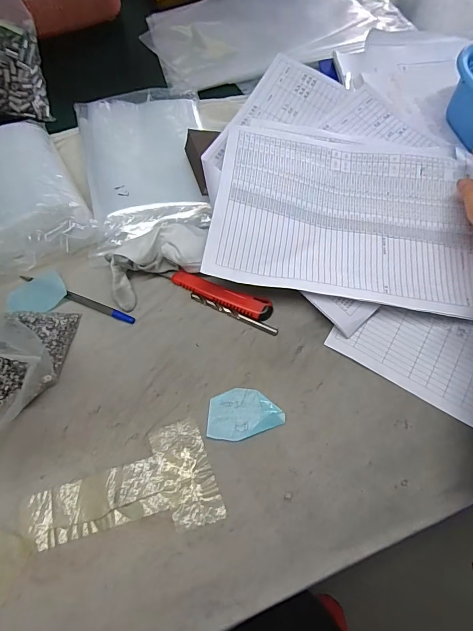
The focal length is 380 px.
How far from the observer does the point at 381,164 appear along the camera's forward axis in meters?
0.453

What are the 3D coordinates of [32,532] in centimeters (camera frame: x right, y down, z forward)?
(-17.1, 18.1, 32.2)

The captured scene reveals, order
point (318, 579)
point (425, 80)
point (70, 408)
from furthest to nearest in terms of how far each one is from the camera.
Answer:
point (425, 80) > point (70, 408) > point (318, 579)

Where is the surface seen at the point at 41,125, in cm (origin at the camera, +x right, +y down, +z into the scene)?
(-25.7, -25.0, 50.6)

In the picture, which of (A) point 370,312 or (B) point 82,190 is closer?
(A) point 370,312

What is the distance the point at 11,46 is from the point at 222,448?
1.838 ft

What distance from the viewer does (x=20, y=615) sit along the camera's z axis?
11.76 inches

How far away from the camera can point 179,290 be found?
421 mm

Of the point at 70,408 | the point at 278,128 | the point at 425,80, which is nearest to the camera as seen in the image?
the point at 70,408

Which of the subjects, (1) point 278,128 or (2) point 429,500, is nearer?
(2) point 429,500

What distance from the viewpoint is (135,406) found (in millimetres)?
368

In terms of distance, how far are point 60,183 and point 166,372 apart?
0.261 metres

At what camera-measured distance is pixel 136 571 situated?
0.310 meters

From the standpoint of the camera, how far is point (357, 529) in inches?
12.62

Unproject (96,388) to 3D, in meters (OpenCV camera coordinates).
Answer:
(-0.137, 0.071, 0.377)

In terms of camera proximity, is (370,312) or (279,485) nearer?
(279,485)

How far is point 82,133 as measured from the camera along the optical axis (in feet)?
1.620

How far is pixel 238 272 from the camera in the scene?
387mm

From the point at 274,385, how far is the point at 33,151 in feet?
1.328

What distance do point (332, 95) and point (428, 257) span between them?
257 mm

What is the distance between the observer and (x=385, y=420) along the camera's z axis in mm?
360

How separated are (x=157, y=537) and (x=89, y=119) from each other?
489mm

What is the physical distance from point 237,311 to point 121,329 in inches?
4.85
